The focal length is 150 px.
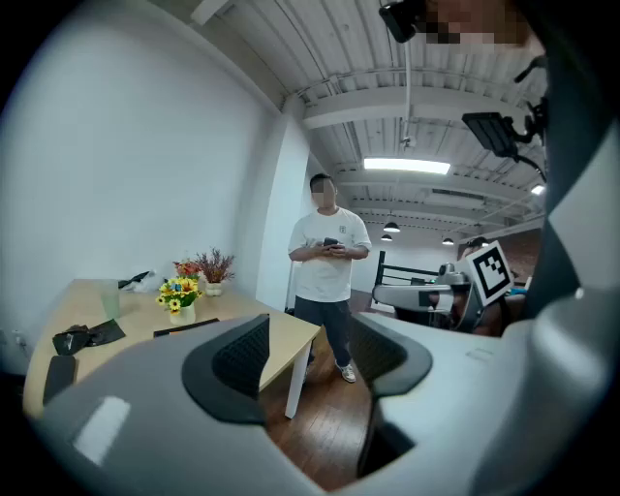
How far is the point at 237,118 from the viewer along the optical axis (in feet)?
3.323

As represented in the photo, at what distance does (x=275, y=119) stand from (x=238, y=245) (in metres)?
1.531

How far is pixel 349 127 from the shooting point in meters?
1.880

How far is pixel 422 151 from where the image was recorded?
1.893 metres

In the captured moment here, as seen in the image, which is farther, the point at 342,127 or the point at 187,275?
the point at 342,127

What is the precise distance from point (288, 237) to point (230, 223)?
63.0cm

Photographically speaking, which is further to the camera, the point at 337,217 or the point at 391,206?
the point at 391,206

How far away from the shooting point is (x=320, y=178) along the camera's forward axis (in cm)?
94.9

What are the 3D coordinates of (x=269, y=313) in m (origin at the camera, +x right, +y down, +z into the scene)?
(-0.207, 0.352, 0.703)

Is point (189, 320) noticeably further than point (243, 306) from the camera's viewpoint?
No

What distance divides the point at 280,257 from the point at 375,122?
7.699 feet

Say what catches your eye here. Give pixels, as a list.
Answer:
- box [185, 327]

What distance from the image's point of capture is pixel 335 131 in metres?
2.051

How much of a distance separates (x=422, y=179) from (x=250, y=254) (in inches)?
133.10

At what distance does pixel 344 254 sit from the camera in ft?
2.656

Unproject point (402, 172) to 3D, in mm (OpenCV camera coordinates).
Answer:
(1937, -1523, 2579)

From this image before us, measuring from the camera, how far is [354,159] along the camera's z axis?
9.046 feet

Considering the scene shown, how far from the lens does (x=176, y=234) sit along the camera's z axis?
80.3 cm
